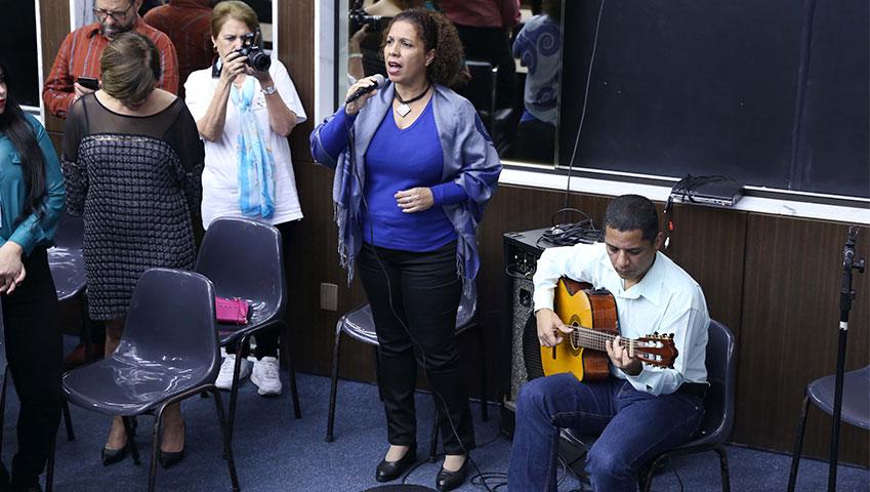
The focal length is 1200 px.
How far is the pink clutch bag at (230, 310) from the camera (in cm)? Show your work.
Opposite edges: (215, 310), (250, 310)
True size ≈ 13.4 cm
Size in pixels = 250 − 215 = 35 px
Distance = focal length × true size ÷ size in pixels = 1200 × 13.4 ÷ 35 = 459.4 cm
